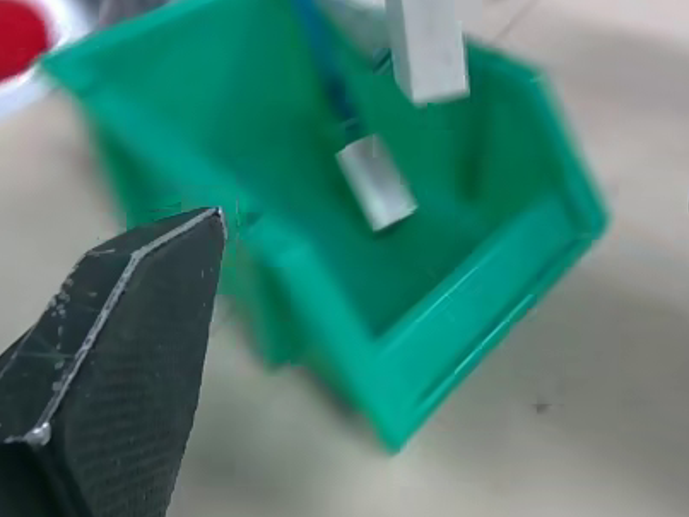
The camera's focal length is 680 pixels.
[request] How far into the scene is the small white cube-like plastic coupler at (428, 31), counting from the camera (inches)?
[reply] Its depth is about 7.1 inches.
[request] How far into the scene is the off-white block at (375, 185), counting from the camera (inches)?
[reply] Its depth is about 10.8 inches.
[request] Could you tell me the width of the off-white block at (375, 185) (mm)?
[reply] I'd say 19 millimeters.
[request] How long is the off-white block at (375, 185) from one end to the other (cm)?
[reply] I'd guess 3.8 centimeters.
